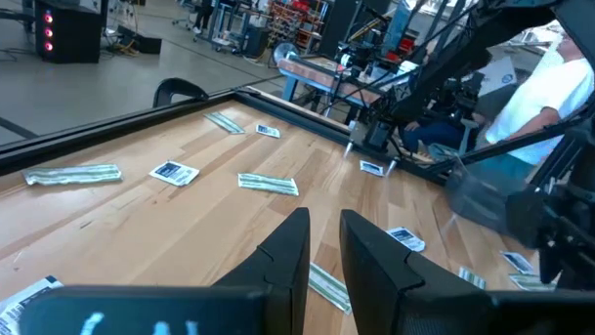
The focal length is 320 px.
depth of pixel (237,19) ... 442.3 centimeters
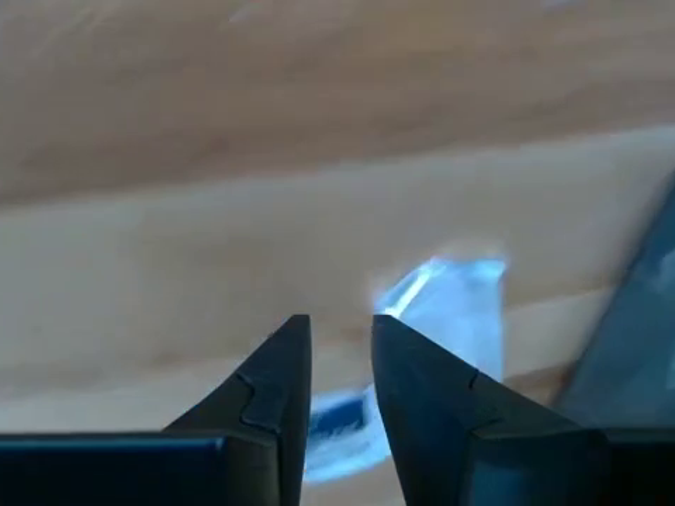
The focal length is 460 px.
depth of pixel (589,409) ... 17.6 centimeters
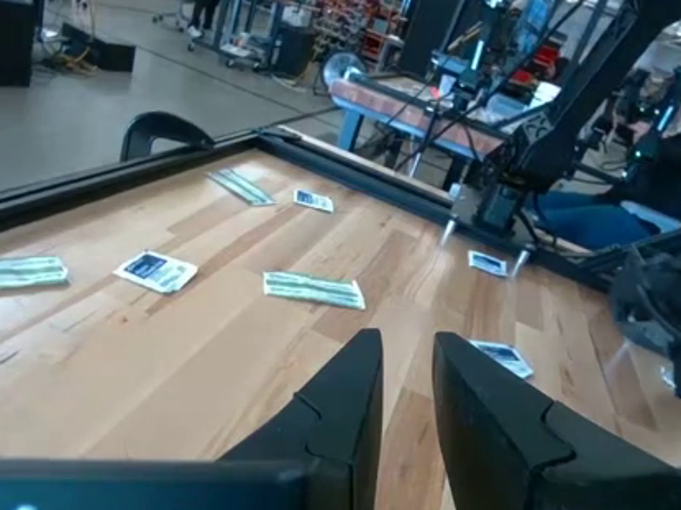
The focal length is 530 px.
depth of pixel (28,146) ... 294.1 centimeters
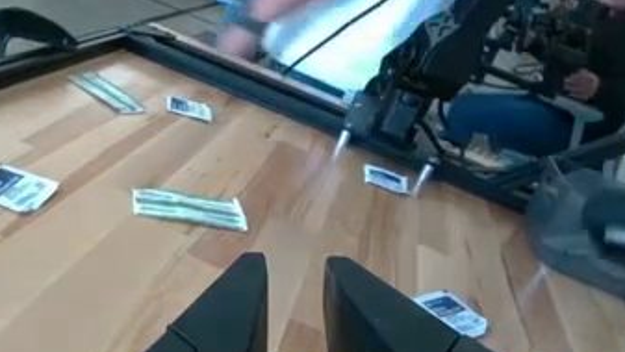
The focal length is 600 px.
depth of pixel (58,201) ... 40.9 centimeters
